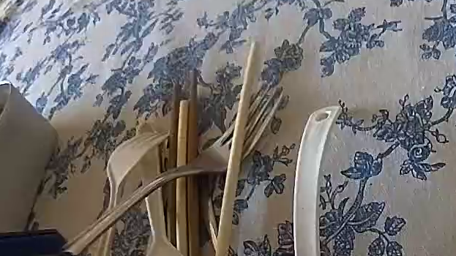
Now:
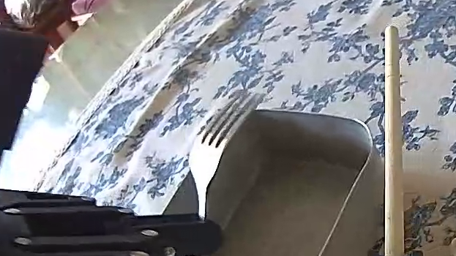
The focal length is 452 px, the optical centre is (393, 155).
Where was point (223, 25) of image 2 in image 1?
out of view
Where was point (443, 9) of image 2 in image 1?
out of view
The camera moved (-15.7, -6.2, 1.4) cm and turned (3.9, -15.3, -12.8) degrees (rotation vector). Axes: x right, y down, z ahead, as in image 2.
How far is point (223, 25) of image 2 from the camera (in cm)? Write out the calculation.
Match in image 1: out of view, so can't triangulate
Depth by eye ≈ 51.5 cm
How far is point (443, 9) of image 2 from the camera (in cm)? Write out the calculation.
Match in image 1: out of view, so can't triangulate
Depth by eye ≈ 42.9 cm
